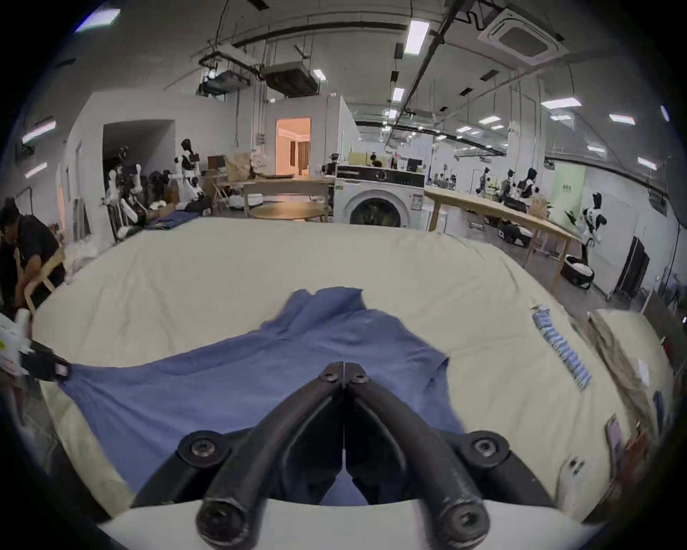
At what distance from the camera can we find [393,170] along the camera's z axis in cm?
113.8

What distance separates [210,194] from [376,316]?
15.896 feet

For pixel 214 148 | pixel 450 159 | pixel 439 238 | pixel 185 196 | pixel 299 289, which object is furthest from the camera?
pixel 450 159

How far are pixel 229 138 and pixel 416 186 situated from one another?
5.961m

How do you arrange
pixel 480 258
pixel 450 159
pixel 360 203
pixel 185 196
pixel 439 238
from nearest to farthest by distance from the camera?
pixel 480 258 < pixel 439 238 < pixel 360 203 < pixel 185 196 < pixel 450 159

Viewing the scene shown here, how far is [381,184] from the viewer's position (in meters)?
1.184

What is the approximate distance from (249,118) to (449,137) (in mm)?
6699

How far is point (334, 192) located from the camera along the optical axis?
1.255 meters

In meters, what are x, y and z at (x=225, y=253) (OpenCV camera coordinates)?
(-0.379, -0.069, 0.579)

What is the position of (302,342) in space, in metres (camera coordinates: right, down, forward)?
(-0.064, 0.103, 0.300)

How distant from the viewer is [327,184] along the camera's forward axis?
1.322m

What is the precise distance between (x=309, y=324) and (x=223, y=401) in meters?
0.184

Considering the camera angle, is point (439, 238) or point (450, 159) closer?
point (439, 238)

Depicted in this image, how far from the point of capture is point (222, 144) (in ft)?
13.779

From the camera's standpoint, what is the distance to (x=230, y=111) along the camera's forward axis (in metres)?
3.987

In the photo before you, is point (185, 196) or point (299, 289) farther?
point (185, 196)

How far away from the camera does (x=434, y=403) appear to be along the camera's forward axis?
0.682ft

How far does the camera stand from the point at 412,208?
4.055 feet

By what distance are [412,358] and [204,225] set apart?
1068mm

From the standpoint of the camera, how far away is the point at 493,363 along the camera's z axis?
276 mm

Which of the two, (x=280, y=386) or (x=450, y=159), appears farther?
(x=450, y=159)

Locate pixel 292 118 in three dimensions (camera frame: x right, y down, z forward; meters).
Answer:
(-1.509, -4.658, 4.760)

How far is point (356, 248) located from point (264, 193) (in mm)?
1164
